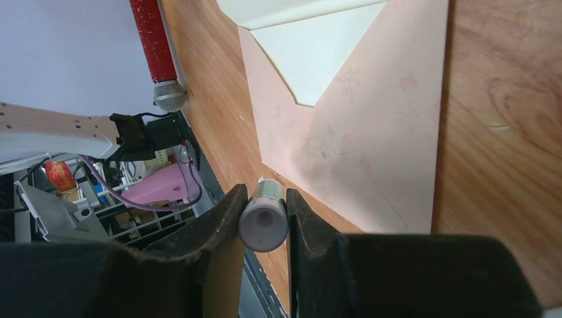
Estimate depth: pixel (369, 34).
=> Along the camera's viewing axis, pixel (369, 34) is 11.0 cm out.
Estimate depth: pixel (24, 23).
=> Along the camera's viewing axis, pixel (24, 23) is 59.4 cm out.
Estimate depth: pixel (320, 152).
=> Along the camera's viewing axis, pixel (320, 152) is 16.7 cm out.
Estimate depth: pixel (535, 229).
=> Along the camera's viewing axis, pixel (535, 229) is 8.1 cm out.
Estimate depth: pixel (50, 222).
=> Along the camera's viewing axis, pixel (50, 222) is 77.5 cm out.
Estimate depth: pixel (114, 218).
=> Along the camera's viewing axis, pixel (114, 218) is 440.9 cm out.
